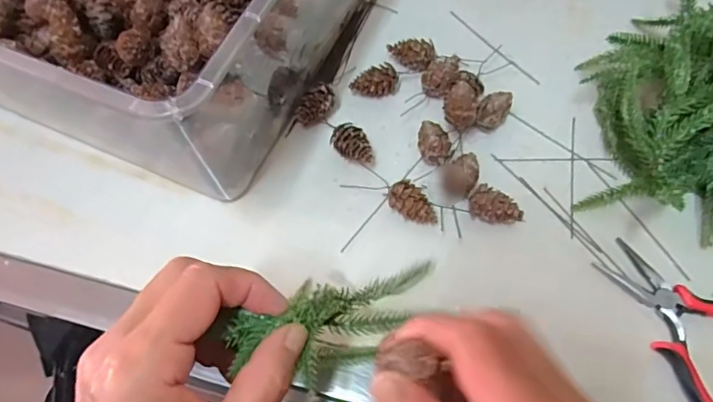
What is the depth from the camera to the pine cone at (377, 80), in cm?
39.7
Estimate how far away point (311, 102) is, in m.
0.38
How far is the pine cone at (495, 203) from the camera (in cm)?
35.0
